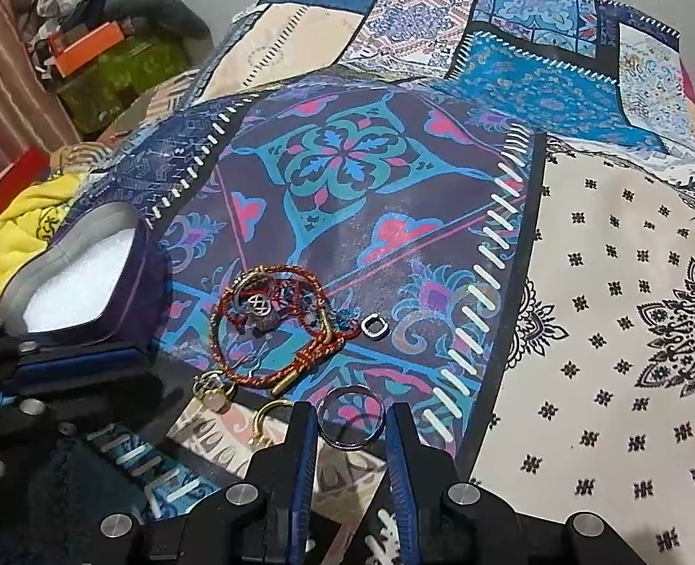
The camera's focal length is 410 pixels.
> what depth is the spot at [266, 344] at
17.6 centimetres
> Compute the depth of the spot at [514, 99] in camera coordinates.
41.9 centimetres
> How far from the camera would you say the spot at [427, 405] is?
14.4 centimetres
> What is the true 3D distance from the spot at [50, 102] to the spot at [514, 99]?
188.4 centimetres
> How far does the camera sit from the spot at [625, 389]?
12.2 centimetres
